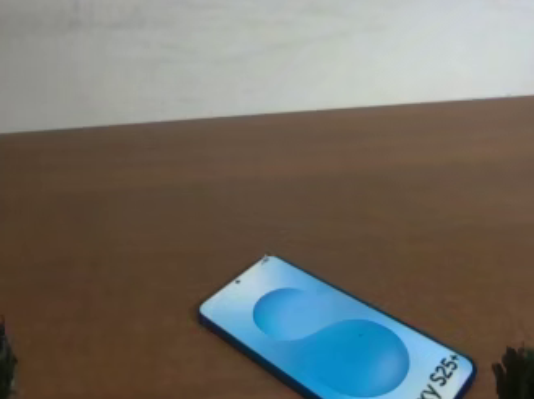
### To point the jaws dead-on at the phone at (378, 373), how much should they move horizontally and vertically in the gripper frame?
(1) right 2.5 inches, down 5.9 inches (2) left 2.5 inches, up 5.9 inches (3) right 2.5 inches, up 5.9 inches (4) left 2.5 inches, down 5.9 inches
1

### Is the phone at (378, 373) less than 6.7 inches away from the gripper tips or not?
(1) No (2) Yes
1

